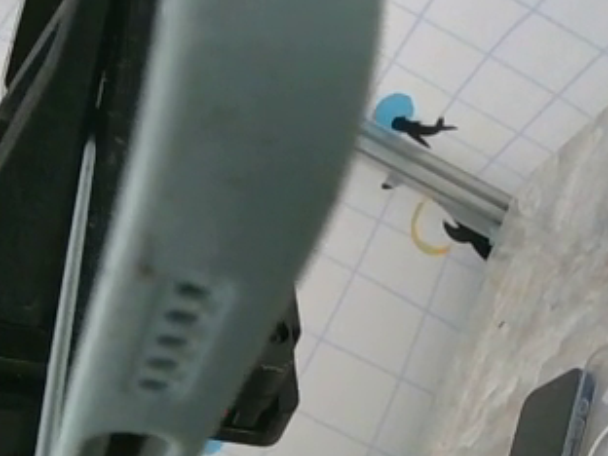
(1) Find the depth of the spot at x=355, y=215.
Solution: 90.3 cm
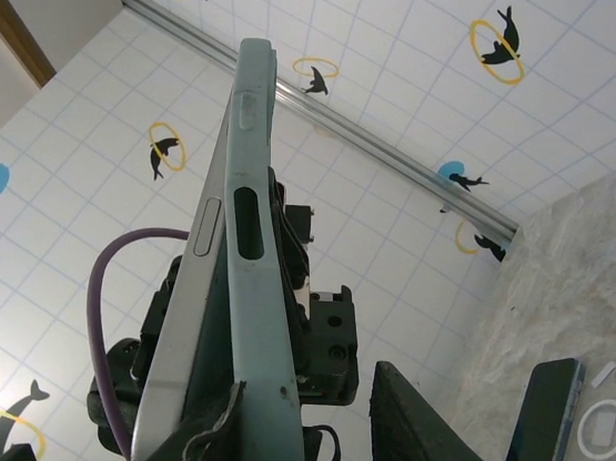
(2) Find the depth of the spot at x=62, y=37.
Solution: 198.1 cm
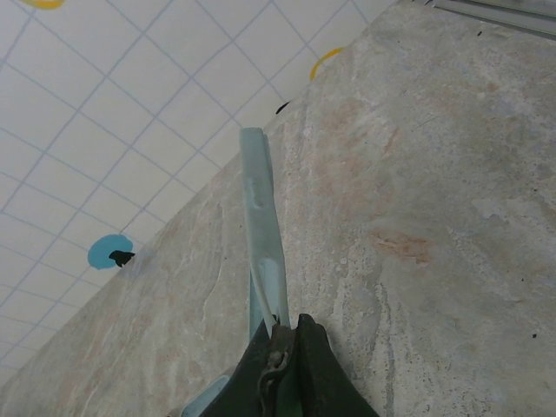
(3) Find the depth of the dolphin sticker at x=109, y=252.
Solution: 58.5 cm
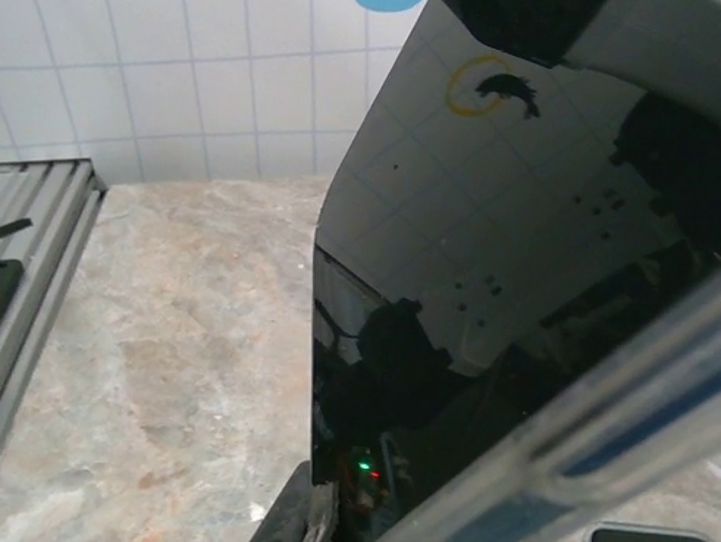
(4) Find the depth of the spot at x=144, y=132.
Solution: 68.0 cm
